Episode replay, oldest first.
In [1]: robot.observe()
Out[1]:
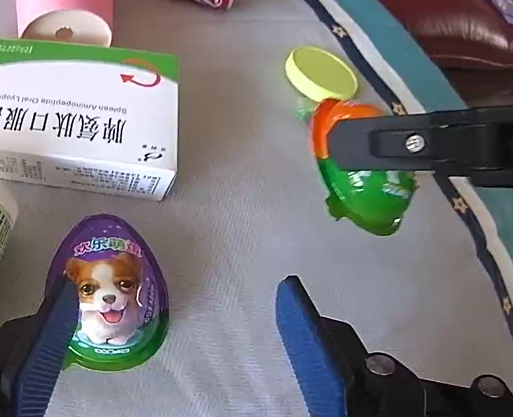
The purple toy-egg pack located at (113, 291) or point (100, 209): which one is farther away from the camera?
Point (100, 209)
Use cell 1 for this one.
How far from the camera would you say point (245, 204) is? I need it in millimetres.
About 217 millimetres
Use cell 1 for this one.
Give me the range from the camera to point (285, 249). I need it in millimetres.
About 213 millimetres
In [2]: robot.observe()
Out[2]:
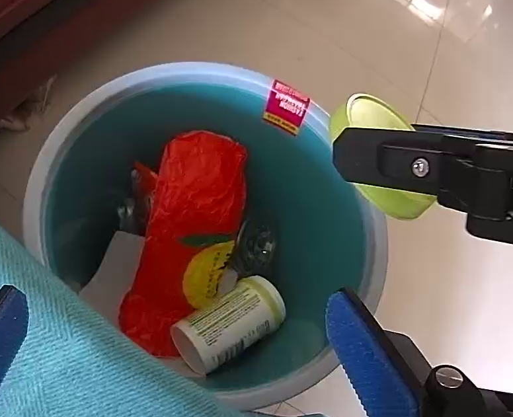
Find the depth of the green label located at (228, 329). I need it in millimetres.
About 323 millimetres
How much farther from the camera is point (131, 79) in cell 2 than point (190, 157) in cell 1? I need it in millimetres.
41 millimetres
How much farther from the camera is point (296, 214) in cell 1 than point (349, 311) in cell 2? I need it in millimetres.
120 millimetres
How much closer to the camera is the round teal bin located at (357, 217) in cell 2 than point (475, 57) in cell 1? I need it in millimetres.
563 millimetres
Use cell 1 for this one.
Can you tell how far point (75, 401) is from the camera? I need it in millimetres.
About 140 millimetres
